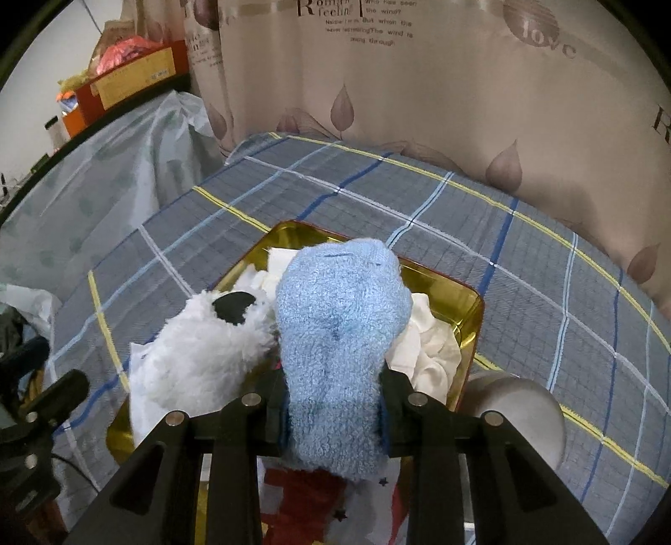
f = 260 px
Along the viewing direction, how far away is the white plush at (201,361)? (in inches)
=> approx. 4.0 in
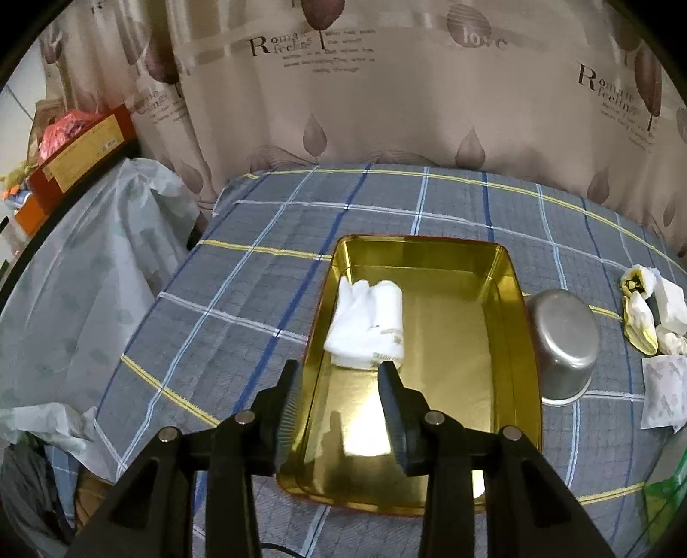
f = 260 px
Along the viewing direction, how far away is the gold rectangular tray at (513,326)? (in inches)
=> approx. 7.6 in
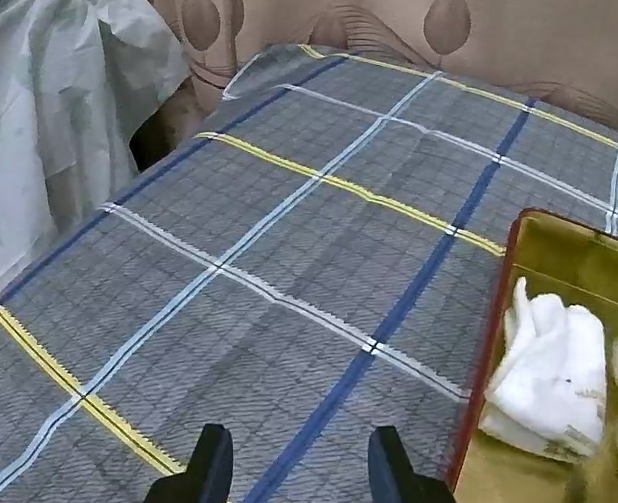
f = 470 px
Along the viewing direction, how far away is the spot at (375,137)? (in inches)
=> approx. 14.8 in
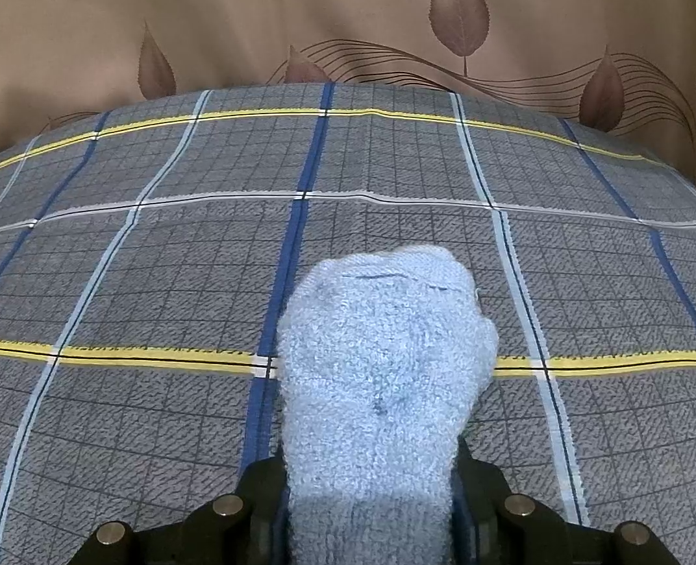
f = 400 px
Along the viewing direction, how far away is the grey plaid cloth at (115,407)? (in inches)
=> approx. 5.0 in
